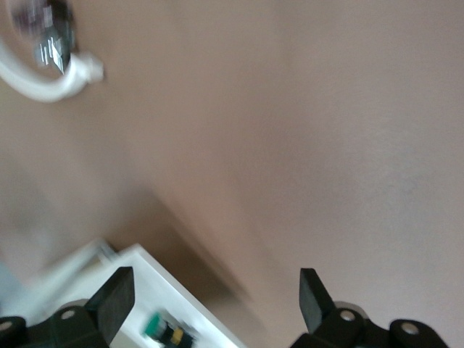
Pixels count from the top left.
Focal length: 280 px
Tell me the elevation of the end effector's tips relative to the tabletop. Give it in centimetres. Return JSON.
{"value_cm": 18.6}
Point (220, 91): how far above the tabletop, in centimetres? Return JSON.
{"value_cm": 0.0}
